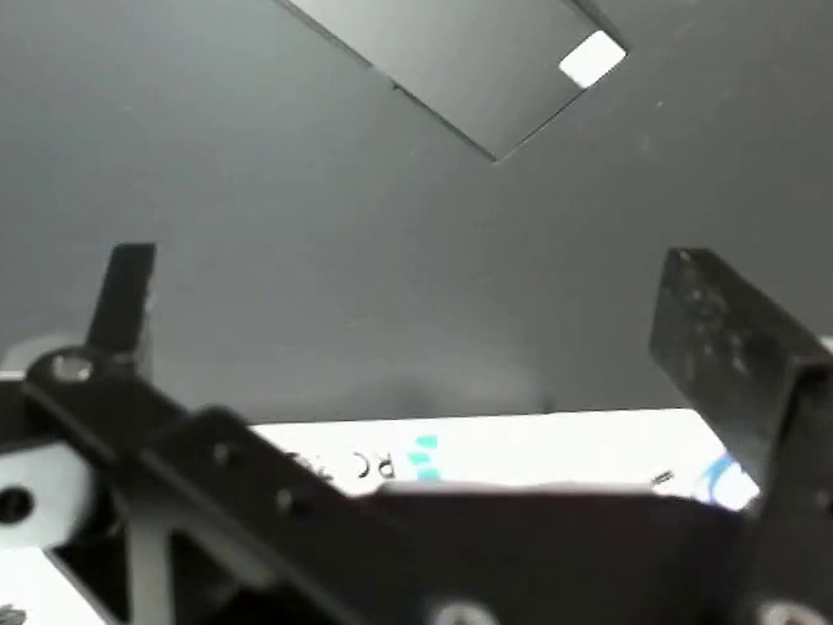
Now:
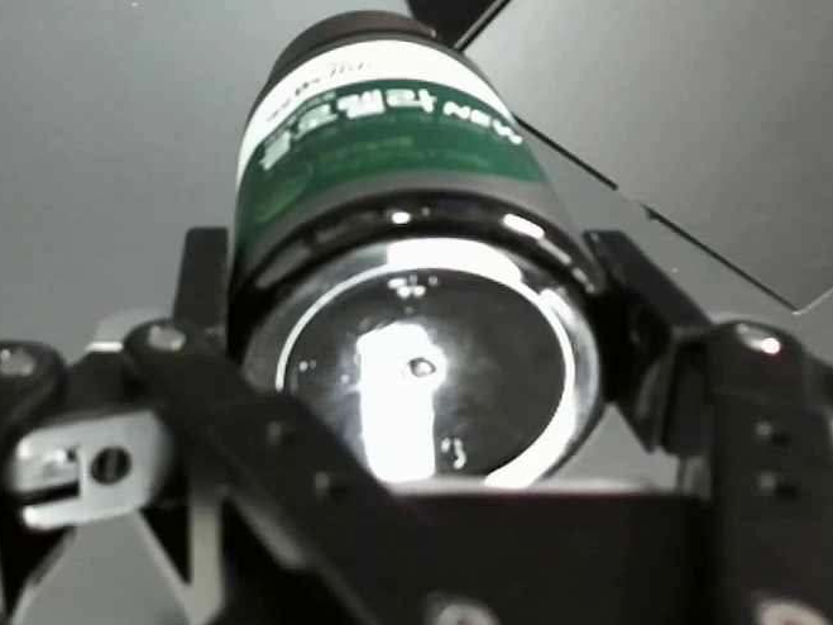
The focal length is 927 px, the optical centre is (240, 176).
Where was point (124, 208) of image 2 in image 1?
[36, 80]
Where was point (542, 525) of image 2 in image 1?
on the gripper
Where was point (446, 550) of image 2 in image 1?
on the gripper
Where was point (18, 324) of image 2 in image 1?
out of view
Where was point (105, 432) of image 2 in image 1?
moved
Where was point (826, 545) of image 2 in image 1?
on the gripper
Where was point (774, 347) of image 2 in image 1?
on the gripper
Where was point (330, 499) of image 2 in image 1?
on the gripper
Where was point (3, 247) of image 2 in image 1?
out of view
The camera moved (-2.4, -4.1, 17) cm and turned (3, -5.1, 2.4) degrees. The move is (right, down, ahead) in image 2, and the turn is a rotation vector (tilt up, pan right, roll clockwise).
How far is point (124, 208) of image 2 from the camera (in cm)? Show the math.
Same point in image 1: (36, 80)
Lens distortion: small
Corrected for the turn = (36, 80) rotated by (-3, 5.1, -2.4) degrees = (119, 137)
Shift in y = 137 - 208 = -71 px
Pixels from centre = 137 - 176 = -39 px
Depth = (focal length * move down - pixels from centre * move ahead) / shift = (927 * (-4.1) - (-39) * 17) / (-71) = (-3800.7 - (-663)) / (-71) = -3137.7 / (-71) = 44.2 cm
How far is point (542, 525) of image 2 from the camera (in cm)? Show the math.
Same point in image 1: it moves with the camera, so can't triangulate
Depth by eye ~ 9.1 cm
